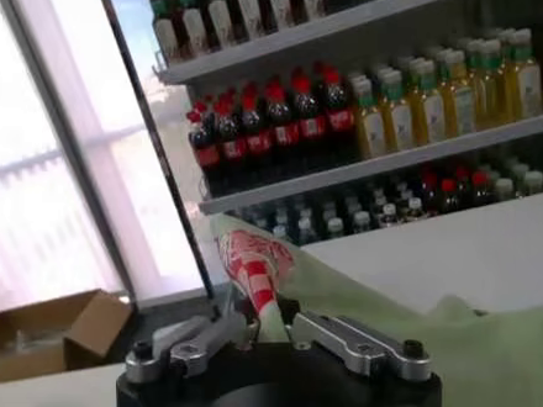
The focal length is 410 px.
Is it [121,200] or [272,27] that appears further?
[121,200]

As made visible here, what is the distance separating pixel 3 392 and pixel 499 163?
4.152 feet

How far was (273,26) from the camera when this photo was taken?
1.01 metres

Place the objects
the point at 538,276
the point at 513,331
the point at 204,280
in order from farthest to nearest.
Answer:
the point at 204,280 → the point at 538,276 → the point at 513,331

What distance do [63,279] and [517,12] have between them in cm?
214.9

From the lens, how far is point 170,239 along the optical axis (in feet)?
6.18

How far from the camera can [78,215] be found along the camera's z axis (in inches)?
74.56

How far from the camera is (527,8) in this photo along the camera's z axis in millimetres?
1092

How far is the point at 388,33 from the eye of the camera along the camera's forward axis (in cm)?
127.3

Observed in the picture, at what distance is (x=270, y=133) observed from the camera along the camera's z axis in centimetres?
106.3

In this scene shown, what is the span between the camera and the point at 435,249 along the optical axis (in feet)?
1.58

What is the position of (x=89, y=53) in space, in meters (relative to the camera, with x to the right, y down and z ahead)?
(-0.735, -0.604, 1.586)

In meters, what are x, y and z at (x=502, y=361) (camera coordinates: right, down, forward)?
(0.174, 0.120, 0.319)

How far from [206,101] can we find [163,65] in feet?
0.61

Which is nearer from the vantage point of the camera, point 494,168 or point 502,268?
point 502,268

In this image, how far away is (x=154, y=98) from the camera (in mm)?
1604

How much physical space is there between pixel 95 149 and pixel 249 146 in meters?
1.00

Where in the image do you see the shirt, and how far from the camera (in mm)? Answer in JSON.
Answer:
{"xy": [499, 363], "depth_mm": 319}
